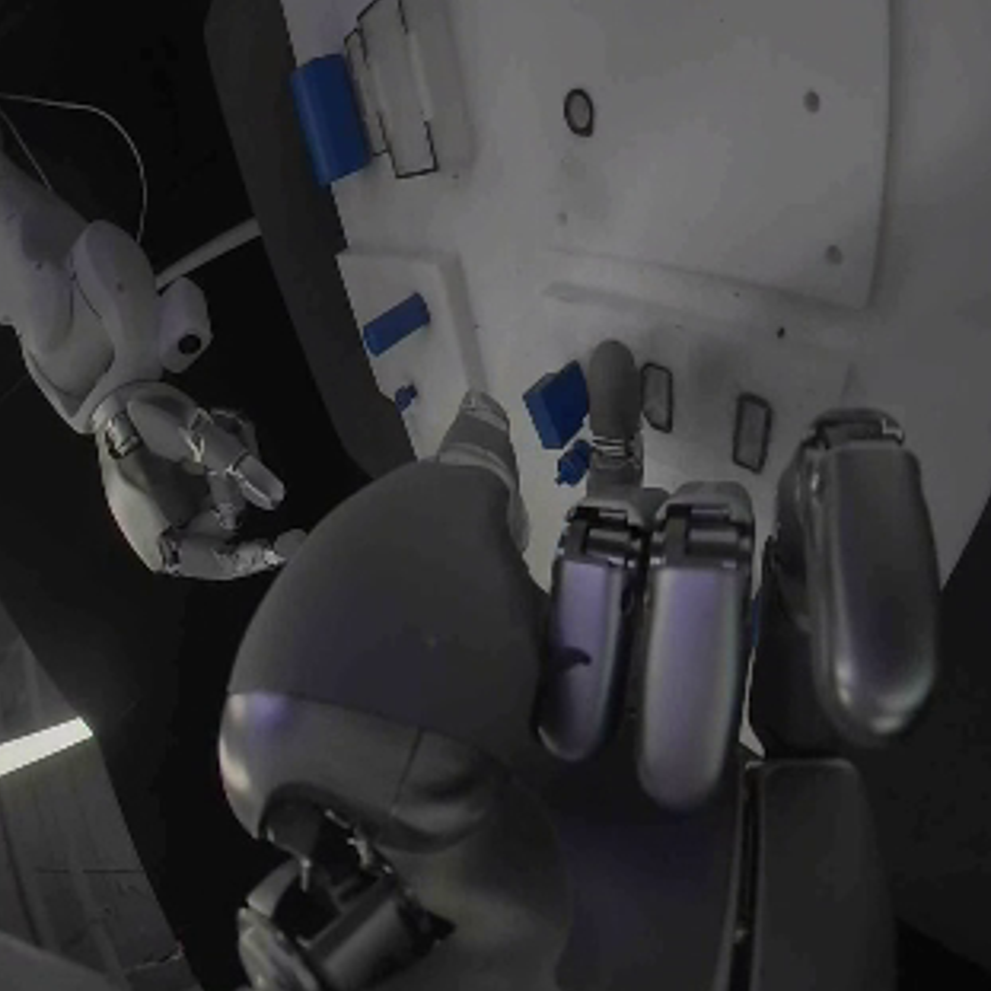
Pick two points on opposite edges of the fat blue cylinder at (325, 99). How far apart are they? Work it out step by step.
Actual size ≈ 6.1 cm
Edge pixels: (314, 58), (347, 174)
Size in pixels = √((347 - 314)² + (174 - 58)²) = 121 px
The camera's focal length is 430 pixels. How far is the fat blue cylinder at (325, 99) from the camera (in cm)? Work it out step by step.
Distance = focal length · actual size / size in pixels = 430 · 6.1 / 121 = 21.7 cm
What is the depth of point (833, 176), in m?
0.079
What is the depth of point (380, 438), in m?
0.509
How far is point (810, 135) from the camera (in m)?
0.079
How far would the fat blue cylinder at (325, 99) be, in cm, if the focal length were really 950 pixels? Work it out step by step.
Distance = focal length · actual size / size in pixels = 950 · 6.1 / 121 = 47.9 cm
